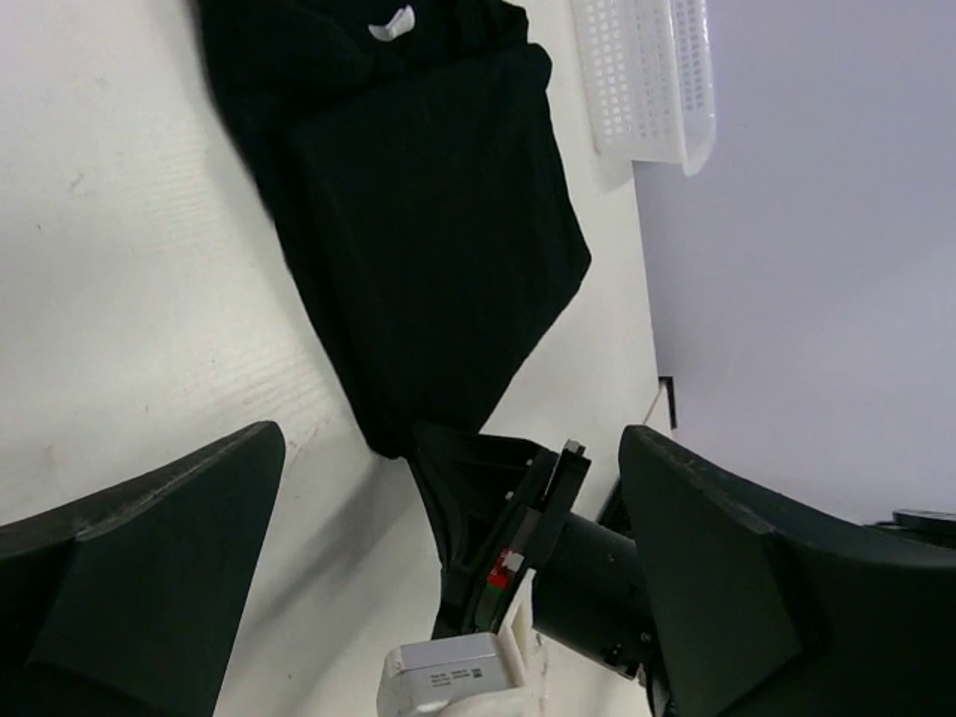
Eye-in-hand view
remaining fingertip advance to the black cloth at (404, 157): 21.7 centimetres
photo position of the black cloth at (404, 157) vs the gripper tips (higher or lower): Higher
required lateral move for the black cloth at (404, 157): Left
